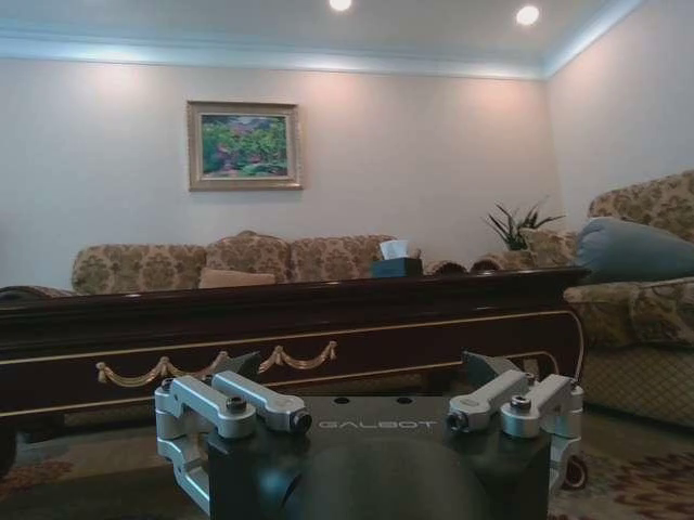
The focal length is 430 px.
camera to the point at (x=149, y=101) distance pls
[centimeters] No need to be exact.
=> 301 centimeters
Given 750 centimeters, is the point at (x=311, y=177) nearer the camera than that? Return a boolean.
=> True
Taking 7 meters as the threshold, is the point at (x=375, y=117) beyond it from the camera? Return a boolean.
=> False
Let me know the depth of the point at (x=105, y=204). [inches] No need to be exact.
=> 112 inches
